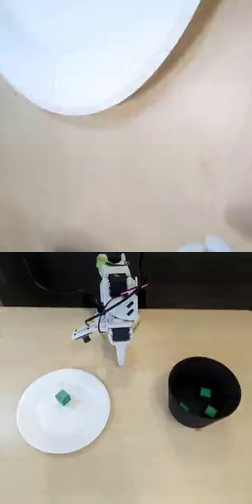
How far is the spot at x=205, y=155 to the plate seen at x=81, y=23, in cm? approx. 7.8 cm
Quick one: depth of the spot at x=98, y=203, in cm? approx. 13.7 cm
What's the camera depth reading for the spot at x=171, y=131, in cm? approx. 9.5 cm
Could you check which is nearer to the camera, the plate seen at x=81, y=23 or the spot at x=183, y=75? the spot at x=183, y=75
